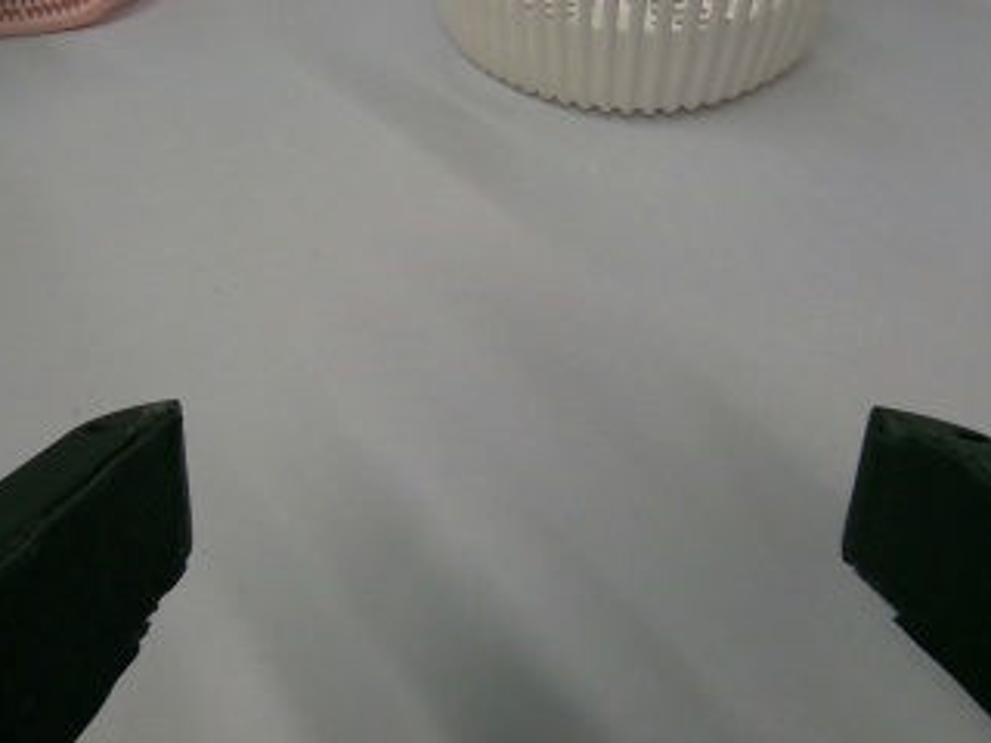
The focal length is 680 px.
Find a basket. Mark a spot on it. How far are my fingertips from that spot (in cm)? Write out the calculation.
Where the fingertips would meet: at (501, 410), depth ≈ 11.2 cm
Basket: at (636, 51), depth ≈ 20.7 cm
Ahead = object depth − fingertip depth = 20.7 − 11.2 = 9.5 cm
Right of the fingertips ≈ 4.9 cm
Down from the fingertips ≈ -10.6 cm
Total distance = √(ahead² + right² + down²) = √(9.5² + 4.9² + (-10.6)²) = 15.1 cm
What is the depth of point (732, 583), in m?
0.140
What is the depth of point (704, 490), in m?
0.152
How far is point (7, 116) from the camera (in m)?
0.282
